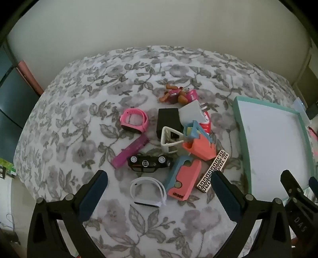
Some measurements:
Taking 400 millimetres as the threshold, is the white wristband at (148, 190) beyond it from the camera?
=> No
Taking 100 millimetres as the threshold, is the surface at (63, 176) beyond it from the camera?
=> Yes
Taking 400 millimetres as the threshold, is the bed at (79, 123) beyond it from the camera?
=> No
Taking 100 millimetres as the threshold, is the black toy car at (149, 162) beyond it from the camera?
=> Yes
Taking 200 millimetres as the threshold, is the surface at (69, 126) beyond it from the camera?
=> Yes
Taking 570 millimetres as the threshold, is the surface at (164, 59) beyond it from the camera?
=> No
